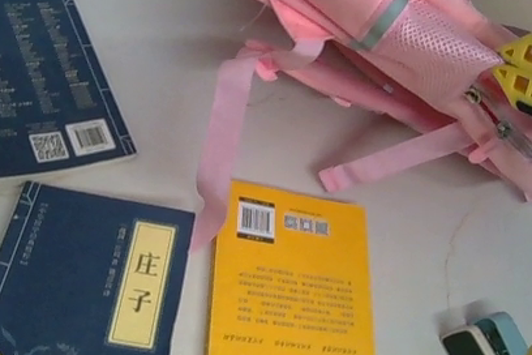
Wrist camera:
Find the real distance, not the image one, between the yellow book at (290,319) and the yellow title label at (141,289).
12.3cm

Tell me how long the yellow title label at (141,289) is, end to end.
9.2cm

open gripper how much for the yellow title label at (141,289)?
3.1cm

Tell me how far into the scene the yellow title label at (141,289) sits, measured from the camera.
37.1cm

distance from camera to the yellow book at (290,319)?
41.3cm

